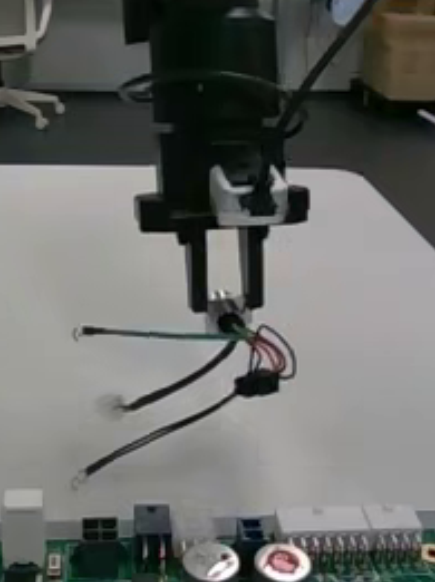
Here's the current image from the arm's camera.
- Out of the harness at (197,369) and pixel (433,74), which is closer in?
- The harness at (197,369)
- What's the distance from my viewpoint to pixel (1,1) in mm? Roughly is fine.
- Approximately 4547 mm
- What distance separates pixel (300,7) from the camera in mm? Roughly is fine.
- Approximately 5380 mm
